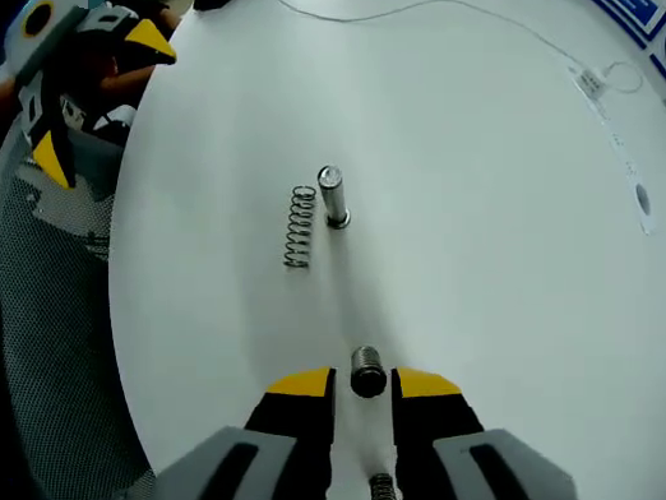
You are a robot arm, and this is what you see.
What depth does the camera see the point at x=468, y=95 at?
approximately 7.7 in
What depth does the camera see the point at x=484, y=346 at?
approximately 5.9 in
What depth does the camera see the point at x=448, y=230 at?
approximately 6.7 in
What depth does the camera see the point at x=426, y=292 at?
approximately 6.4 in
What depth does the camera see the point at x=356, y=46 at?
approximately 8.7 in
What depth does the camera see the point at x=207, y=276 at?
approximately 7.0 in
